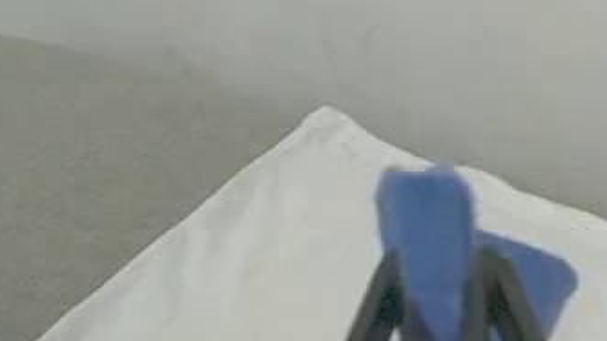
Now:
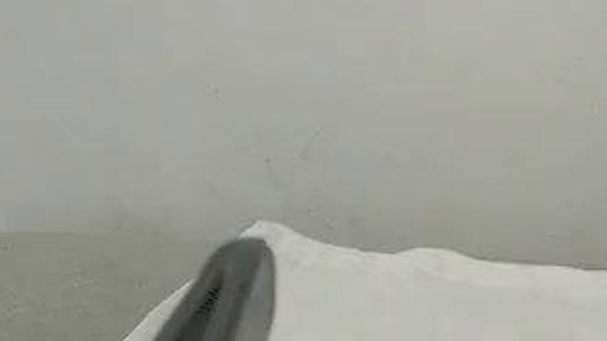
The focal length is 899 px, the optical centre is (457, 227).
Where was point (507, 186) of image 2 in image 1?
[547, 116]
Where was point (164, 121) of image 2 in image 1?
out of view
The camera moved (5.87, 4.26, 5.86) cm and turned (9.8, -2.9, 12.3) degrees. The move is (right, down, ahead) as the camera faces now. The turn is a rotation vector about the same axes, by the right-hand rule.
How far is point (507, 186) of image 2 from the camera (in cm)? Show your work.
Same point in image 1: (547, 116)
Lens distortion: small
Without the rotation = (547, 116) rotated by (-9.8, 2.9, -12.3) degrees = (583, 248)
Shift in x = 583 − 507 = 76 px
Pixels from centre = 583 − 457 = 126 px
Depth = (focal length × move right − pixels from centre × move ahead) ÷ shift = (899 × 5.87 − 126 × 5.86) ÷ 76 = (5277.13 − 738.36) ÷ 76 = 4538.77 ÷ 76 = 59.7 cm
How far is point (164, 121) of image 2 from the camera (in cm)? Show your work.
Same point in image 1: out of view, so can't triangulate
Depth ≈ 65.8 cm
